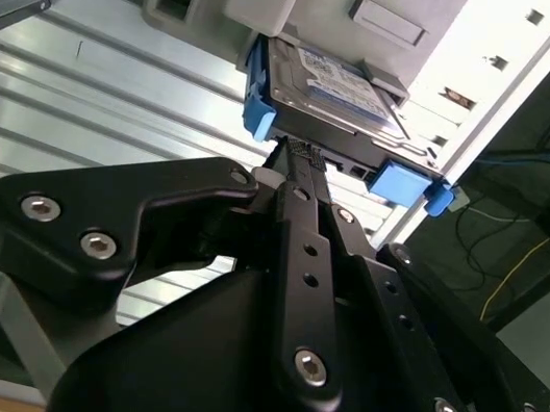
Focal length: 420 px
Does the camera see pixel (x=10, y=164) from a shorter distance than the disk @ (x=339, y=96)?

nope

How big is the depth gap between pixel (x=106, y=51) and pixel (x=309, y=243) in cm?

22.7 cm

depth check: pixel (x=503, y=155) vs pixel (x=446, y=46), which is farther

pixel (x=503, y=155)

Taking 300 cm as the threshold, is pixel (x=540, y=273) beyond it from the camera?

nope

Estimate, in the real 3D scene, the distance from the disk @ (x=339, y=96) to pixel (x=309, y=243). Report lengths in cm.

16.0 cm

